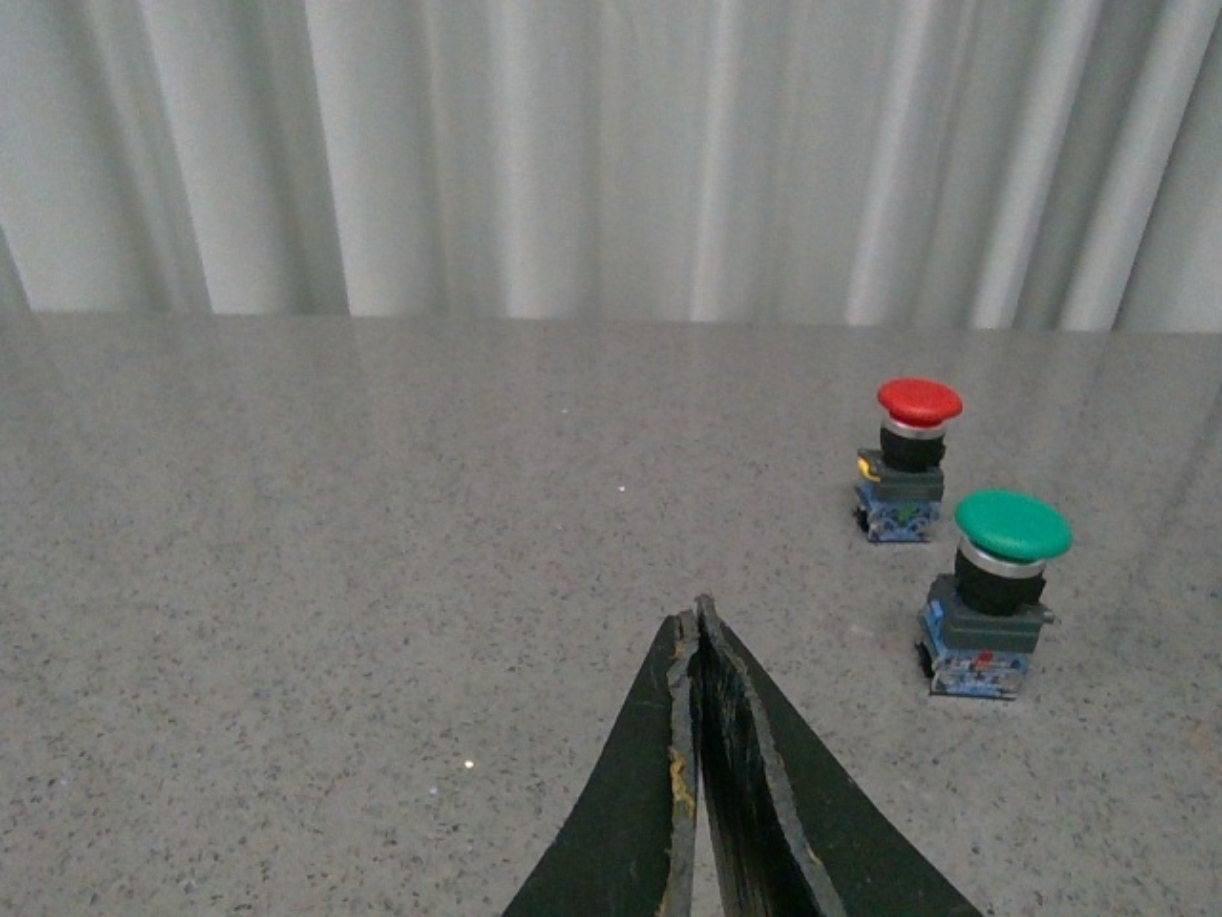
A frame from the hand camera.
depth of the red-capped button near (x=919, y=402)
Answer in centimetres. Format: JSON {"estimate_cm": 34.6}
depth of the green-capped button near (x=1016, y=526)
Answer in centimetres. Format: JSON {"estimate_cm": 26.1}
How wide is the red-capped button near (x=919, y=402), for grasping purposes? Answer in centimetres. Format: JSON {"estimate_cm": 3.6}
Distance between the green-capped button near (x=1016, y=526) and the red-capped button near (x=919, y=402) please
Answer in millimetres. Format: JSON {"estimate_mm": 99}
